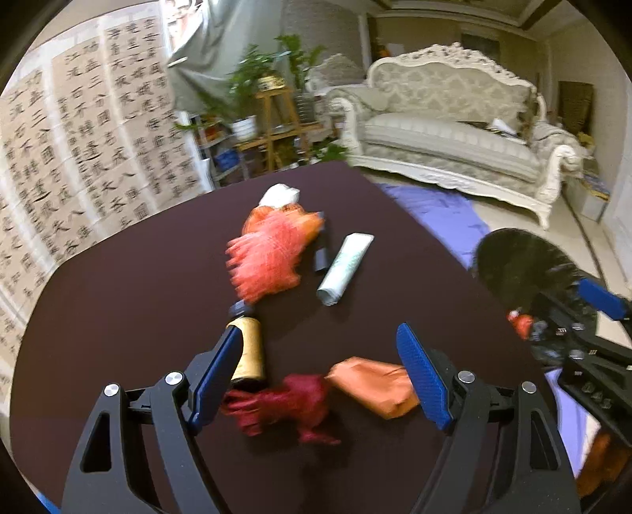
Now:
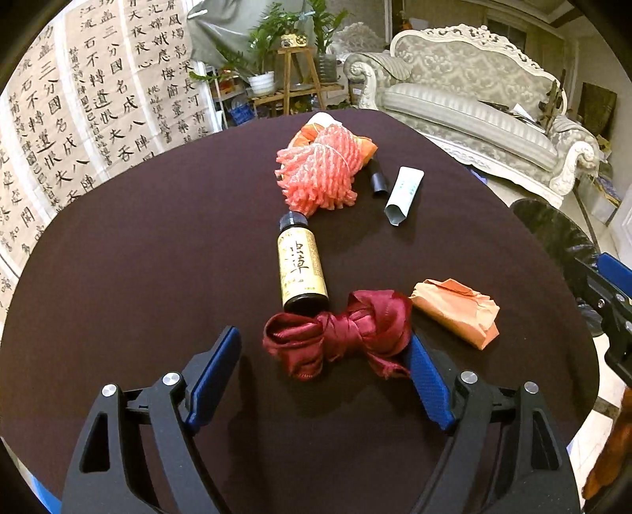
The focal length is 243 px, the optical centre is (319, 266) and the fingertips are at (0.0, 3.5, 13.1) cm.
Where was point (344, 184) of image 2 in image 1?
[284, 271]
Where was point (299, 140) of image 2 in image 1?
[251, 224]
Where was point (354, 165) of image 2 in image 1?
[295, 250]
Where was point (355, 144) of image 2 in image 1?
[295, 229]
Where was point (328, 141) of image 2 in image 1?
[270, 231]
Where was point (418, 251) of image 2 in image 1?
[350, 328]
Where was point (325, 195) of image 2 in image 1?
[267, 284]
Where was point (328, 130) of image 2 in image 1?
[271, 219]
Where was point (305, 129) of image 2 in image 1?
[255, 212]
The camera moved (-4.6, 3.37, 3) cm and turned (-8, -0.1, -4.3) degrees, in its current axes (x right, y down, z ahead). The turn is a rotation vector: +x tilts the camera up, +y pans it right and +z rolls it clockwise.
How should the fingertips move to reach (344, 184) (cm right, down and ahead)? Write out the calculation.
Match in image 1: (284, 271)
Lens distortion: small
Without the rotation = (284, 271) rotated by (8, 0.1, 4.3) degrees = (285, 234)
Disparity in x = 285 - 344 = -59 px
Pixels from centre = 285 - 319 = -34 px
Depth = (focal length * move right - pixels from centre * move ahead) / disparity = (243 * (-4.6) - (-34) * 3) / (-59) = (-1117.8 - (-102)) / (-59) = -1015.8 / (-59) = 17.2 cm
Right of the camera ≈ 1.8 cm
Down from the camera ≈ -6.1 cm
Offset = (right, down, depth) - fingertips = (1.8, -6.1, 17.2) - (0.0, 3.5, 13.1) = (1.8, -9.6, 4.1) cm
Would the fingertips close on that exact spot? no
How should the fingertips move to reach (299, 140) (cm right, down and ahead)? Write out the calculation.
Match in image 1: (251, 224)
Lens distortion: large, but it has little effect on this depth
Without the rotation = (251, 224) rotated by (8, 0.1, 4.3) degrees = (254, 183)
Disparity in x = 254 - 299 = -45 px
Pixels from centre = 254 - 319 = -65 px
Depth = (focal length * move right - pixels from centre * move ahead) / disparity = (243 * (-4.6) - (-65) * 3) / (-45) = (-1117.8 - (-195)) / (-45) = -922.8 / (-45) = 20.5 cm
Right of the camera ≈ -1.9 cm
Down from the camera ≈ -11.7 cm
Offset = (right, down, depth) - fingertips = (-1.9, -11.7, 20.5) - (0.0, 3.5, 13.1) = (-1.9, -15.2, 7.4) cm
Would the fingertips close on that exact spot? no
